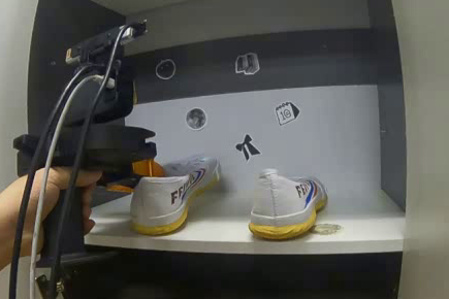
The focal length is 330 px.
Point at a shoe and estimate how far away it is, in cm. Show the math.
Position in the image: (291, 195)
Opposite edges: (253, 200), (316, 213)
Size in the image = √((316 − 253)² + (213 − 200)²) = 64 px
Physical size ≈ 6.6 cm
Distance from the camera = focal length × physical size / size in the image = 330 × 6.6 / 64 = 34.0 cm
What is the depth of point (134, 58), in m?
0.577
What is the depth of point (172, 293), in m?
0.545
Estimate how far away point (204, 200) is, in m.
0.552
